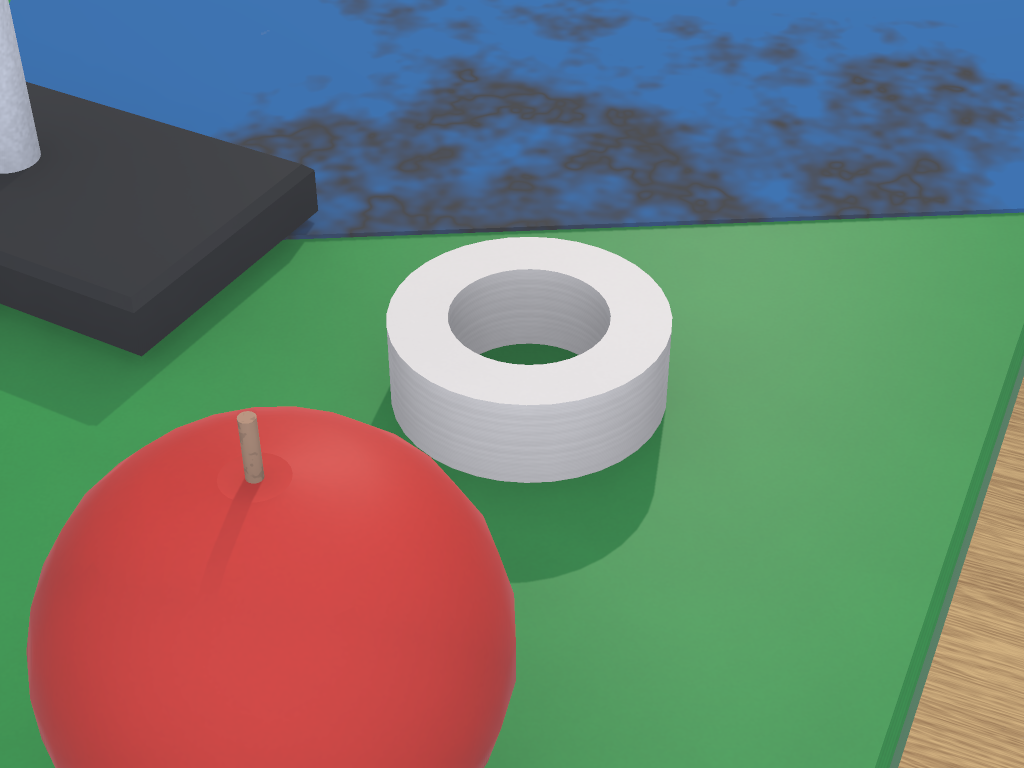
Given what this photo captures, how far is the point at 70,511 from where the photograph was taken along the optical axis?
29.7 cm

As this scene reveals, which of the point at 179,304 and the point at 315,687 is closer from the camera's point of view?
the point at 315,687

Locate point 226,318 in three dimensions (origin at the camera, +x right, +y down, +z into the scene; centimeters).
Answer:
(-6.2, -1.4, 34.4)

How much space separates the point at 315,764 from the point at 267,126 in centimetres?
24.2

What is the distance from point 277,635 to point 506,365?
113 mm

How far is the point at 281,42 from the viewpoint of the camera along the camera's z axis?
0.445m

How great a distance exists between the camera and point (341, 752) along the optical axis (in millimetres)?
197

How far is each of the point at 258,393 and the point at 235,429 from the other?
0.106 meters

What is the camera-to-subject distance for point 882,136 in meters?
0.403

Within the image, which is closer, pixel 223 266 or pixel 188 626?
pixel 188 626

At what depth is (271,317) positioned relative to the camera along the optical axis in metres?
0.345

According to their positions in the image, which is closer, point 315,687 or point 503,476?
point 315,687

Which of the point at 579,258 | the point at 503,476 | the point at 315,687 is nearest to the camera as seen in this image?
the point at 315,687

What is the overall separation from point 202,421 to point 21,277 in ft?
0.415

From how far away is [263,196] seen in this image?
1.160ft

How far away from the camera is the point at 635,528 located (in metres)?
0.293

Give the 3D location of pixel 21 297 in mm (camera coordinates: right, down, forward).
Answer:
(-104, -18, 338)

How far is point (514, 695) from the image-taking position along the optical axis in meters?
0.262

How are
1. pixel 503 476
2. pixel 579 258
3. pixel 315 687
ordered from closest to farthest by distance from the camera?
1. pixel 315 687
2. pixel 503 476
3. pixel 579 258

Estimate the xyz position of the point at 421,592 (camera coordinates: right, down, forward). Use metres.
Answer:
(-0.012, 0.027, 0.205)

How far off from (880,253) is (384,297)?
113 mm

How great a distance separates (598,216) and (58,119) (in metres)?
0.131

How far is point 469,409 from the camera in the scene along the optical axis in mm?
294
